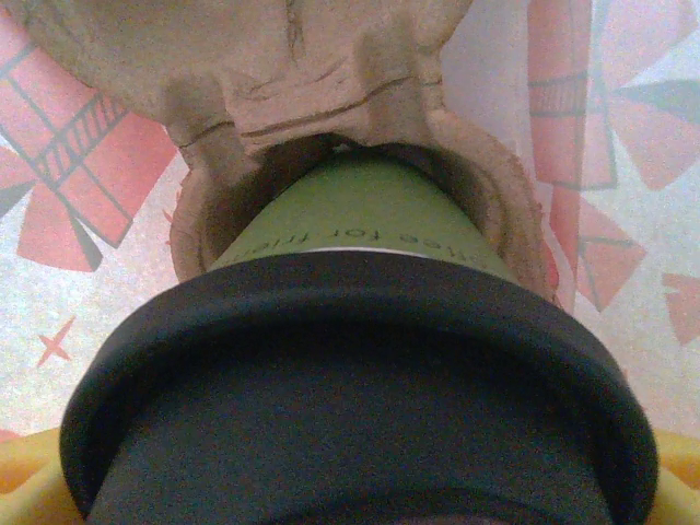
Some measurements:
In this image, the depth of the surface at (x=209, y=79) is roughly 0.11 m.
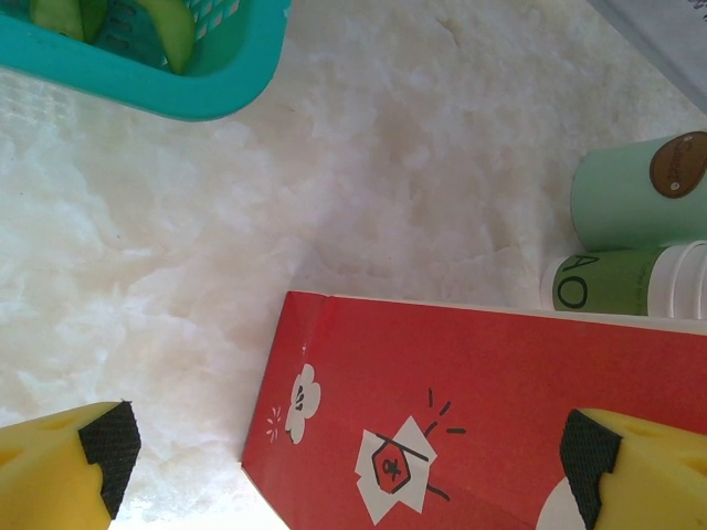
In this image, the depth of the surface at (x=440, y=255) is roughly 0.33 m.
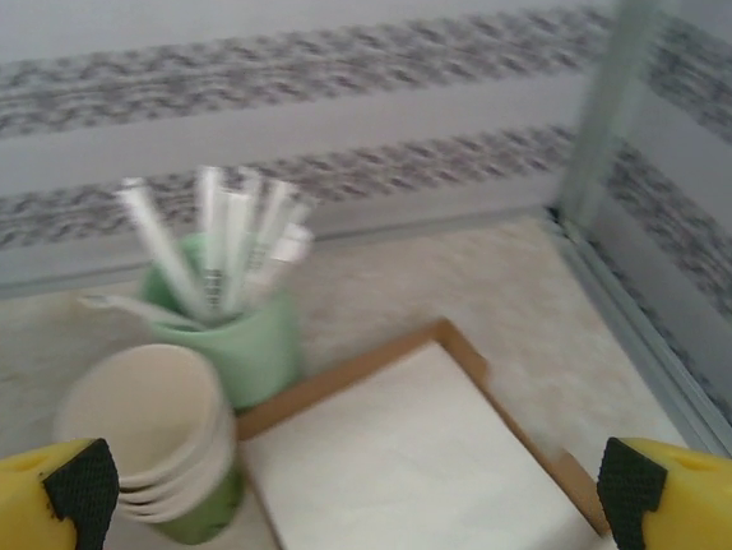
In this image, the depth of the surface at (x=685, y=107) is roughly 0.48 m.
